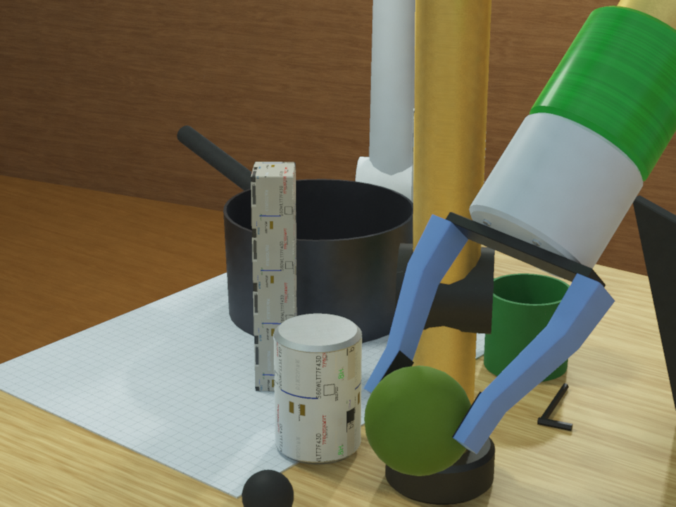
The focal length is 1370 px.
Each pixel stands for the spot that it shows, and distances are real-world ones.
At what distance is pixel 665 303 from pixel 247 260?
16.80 inches

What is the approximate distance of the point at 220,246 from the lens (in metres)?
3.859

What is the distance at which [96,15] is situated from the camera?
4115 mm

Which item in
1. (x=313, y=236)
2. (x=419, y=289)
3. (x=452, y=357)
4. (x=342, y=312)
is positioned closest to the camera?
(x=419, y=289)

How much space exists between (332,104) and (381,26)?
7.780ft

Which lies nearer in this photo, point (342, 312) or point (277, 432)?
point (277, 432)

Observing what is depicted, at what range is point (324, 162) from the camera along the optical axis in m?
3.938

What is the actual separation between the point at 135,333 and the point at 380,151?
347mm

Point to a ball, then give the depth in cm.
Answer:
[416, 420], 68.4 cm

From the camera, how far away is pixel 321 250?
1339 millimetres

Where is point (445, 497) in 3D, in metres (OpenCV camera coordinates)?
(0.086, 0.195, 1.094)

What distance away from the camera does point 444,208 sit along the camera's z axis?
3.312 ft

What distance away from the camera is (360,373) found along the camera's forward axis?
1156mm

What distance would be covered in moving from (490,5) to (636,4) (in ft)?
0.730

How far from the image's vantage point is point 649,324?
1441mm

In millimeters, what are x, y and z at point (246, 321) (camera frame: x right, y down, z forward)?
(-94, 70, 1406)

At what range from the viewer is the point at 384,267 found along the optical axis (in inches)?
54.04

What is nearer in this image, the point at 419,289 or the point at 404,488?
the point at 419,289

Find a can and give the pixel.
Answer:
[317,388]
